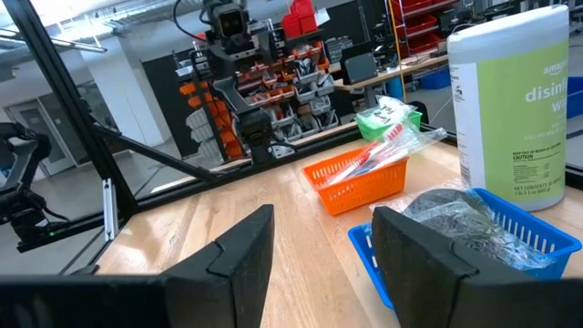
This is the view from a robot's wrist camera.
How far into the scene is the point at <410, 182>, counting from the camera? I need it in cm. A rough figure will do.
49 centimeters
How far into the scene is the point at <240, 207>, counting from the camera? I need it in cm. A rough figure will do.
59 centimeters
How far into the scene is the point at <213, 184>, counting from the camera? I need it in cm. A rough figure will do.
75 centimeters
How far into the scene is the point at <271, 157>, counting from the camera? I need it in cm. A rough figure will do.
76 centimeters
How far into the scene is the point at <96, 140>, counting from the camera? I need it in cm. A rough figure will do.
68 centimeters
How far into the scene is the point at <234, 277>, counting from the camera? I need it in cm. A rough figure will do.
6 centimeters
